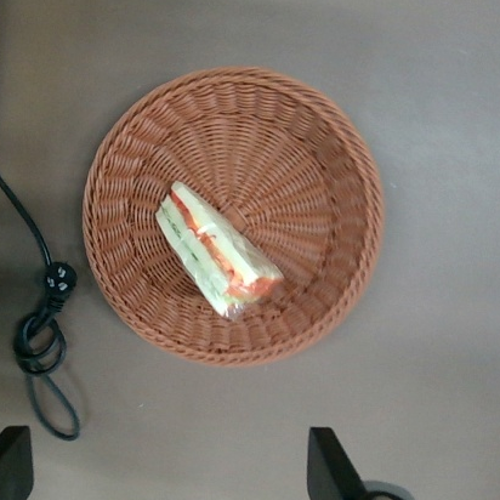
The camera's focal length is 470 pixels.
Which direction, right or left, takes the gripper farther from the basket at (327,145)? -> left
The plug remains still. In the picture, must the basket at (327,145) travel down or up to get to it? -> down
Which horizontal direction in the frame leads the plug to the basket at (327,145)? -> right
